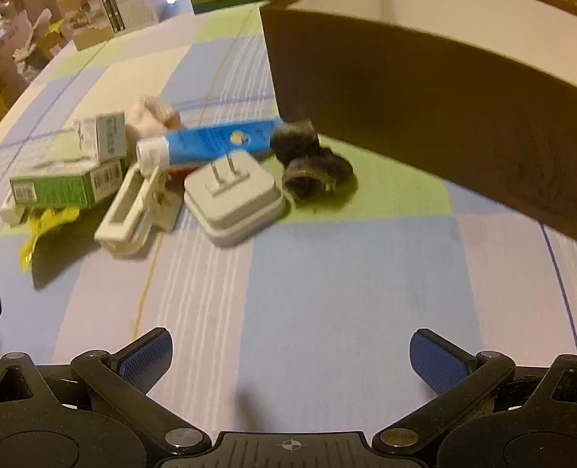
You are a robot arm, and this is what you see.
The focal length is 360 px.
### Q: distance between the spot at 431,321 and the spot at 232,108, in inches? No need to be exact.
About 11 in, straight-line.

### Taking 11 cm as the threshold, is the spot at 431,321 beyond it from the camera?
yep

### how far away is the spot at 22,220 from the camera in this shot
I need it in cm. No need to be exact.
The spot at 22,220 sits about 32 cm away.

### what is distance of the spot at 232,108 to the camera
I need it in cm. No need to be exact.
I'd estimate 37 cm.

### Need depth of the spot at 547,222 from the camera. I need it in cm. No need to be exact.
Around 23 cm.

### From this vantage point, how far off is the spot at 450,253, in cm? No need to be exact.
That's 24 cm.

